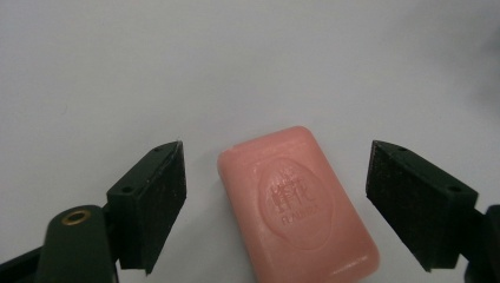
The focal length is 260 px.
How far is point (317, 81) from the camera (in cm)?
18.7
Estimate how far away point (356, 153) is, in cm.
15.9
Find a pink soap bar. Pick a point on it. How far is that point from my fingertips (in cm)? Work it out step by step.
Where the fingertips would meet: at (271, 158), depth: about 11.4 cm
Pink soap bar: at (309, 244), depth: about 10.6 cm
Ahead = object depth - fingertip depth = 10.6 - 11.4 = -0.8 cm
Right of the fingertips: about 1.5 cm
Down from the fingertips: about 3.5 cm
Distance = sqrt(ahead^2 + right^2 + down^2) = sqrt((-0.8)^2 + 1.5^2 + 3.5^2) = 3.9 cm
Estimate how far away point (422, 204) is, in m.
0.07
